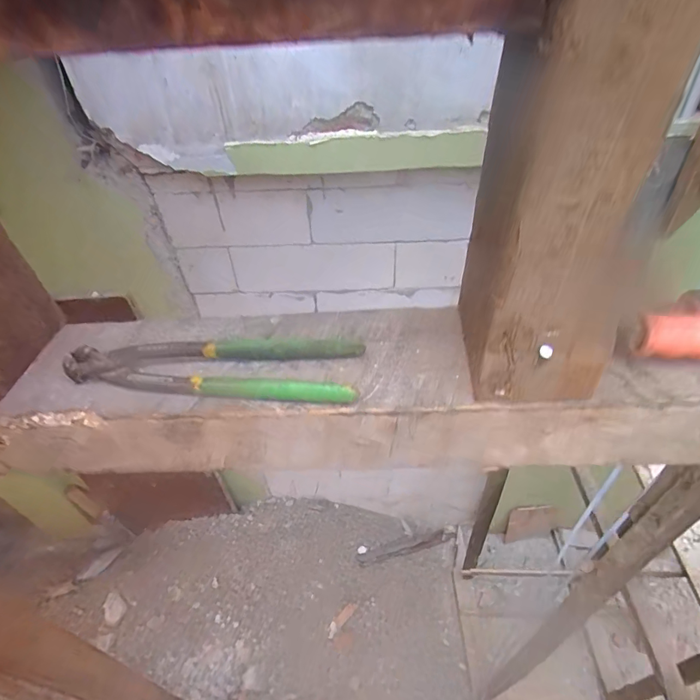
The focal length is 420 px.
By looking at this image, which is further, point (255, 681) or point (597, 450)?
point (255, 681)

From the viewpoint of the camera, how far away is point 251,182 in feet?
4.257

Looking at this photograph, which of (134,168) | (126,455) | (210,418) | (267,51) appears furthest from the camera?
(134,168)

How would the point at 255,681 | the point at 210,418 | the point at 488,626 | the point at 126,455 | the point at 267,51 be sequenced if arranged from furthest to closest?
the point at 488,626, the point at 255,681, the point at 267,51, the point at 126,455, the point at 210,418

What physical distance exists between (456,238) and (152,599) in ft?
7.728

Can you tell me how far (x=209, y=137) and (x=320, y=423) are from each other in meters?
1.120

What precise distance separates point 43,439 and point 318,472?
2.265 metres

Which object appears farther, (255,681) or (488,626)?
(488,626)

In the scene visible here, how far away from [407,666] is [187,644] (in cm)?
113.0

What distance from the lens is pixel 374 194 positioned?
129.4 centimetres

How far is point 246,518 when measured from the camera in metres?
2.451

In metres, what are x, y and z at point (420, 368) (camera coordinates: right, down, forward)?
(0.051, 0.014, 0.306)

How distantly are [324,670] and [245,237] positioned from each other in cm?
207.9

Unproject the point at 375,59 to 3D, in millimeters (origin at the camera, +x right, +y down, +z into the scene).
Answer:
(61, -696, 1010)

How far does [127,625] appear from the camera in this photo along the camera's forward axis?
2.159 meters

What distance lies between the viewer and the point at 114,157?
47.90 inches

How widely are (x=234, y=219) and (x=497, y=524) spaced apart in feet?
7.485

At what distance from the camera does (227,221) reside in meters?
1.394

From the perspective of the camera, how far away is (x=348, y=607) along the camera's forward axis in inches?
89.39

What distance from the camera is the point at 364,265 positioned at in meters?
1.468

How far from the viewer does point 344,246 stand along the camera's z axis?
1.421 metres

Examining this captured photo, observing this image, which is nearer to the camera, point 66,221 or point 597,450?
point 597,450

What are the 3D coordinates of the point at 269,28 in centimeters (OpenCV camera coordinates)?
(-3.4, -13.7, 17.9)
